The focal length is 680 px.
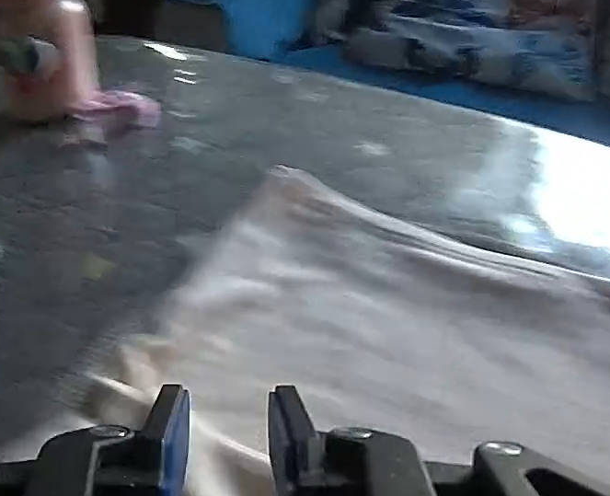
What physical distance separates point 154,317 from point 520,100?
134.6 cm

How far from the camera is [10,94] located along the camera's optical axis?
0.565 metres

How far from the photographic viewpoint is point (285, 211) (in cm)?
45.3

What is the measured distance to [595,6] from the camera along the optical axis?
62.52 inches

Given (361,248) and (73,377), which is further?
(361,248)

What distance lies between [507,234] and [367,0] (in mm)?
1546

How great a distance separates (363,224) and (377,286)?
0.186 ft

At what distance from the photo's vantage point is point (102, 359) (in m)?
0.337

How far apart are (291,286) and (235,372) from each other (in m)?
0.074

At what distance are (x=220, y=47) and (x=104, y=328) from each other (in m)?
1.244

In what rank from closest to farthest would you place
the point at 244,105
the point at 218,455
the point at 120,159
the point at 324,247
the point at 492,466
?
the point at 492,466 → the point at 218,455 → the point at 324,247 → the point at 120,159 → the point at 244,105

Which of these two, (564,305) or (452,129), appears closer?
(564,305)

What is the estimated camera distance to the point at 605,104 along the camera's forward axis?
60.49 inches

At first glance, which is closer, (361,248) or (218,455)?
(218,455)

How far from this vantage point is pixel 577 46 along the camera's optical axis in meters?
1.600

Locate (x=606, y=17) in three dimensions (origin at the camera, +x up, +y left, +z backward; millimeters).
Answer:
(588, -798, -1587)

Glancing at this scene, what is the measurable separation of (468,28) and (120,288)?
1446mm

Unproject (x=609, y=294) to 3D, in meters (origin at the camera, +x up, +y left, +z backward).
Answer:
(-0.028, -0.183, -0.380)

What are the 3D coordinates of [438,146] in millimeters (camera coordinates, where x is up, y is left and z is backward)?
(81, -109, -545)

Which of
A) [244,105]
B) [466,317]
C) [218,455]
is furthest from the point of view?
[244,105]

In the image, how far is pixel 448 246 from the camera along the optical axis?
0.418 metres

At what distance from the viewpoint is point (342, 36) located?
180.5 cm

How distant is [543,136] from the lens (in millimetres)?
568
